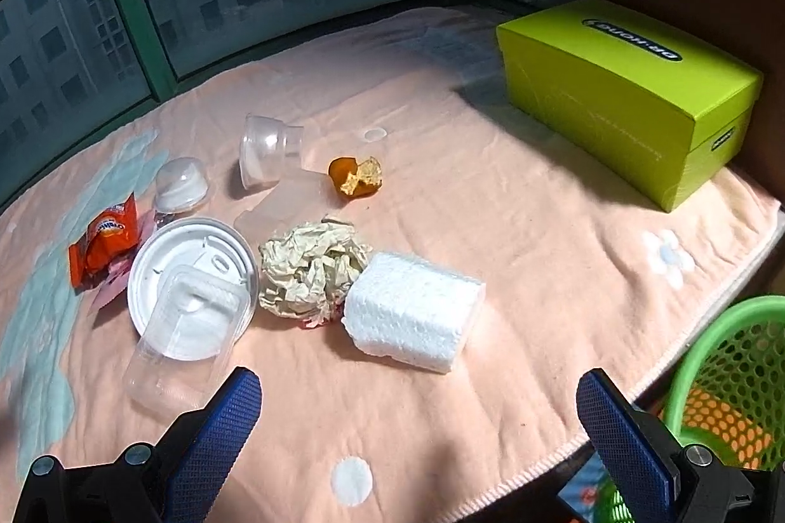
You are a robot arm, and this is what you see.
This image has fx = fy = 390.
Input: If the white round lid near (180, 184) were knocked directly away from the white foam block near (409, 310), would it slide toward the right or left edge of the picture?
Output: left
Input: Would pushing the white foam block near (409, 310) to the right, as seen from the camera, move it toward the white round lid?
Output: no
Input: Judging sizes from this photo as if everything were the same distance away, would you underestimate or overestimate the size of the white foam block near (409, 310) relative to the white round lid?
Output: overestimate
